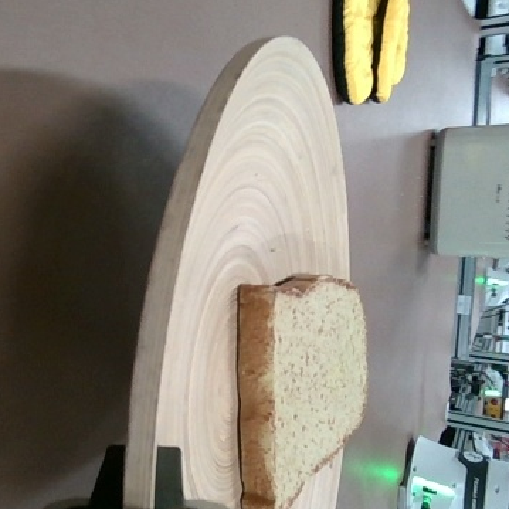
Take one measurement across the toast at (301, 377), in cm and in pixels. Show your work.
Physical size ≈ 10.8 cm
Endpoints: (300, 277), (304, 485)
Apparent size = √((304 − 300)² + (485 − 277)²) = 208 px
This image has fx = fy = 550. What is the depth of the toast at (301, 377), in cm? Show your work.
Distance = focal length × physical size / apparent size = 550 × 10.8 / 208 = 28.6 cm
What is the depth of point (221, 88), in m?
0.177
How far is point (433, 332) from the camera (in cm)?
128.0
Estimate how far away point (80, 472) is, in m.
0.263
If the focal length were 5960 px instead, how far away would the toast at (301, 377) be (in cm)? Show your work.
Distance = focal length × physical size / apparent size = 5960 × 10.8 / 208 = 309.5 cm
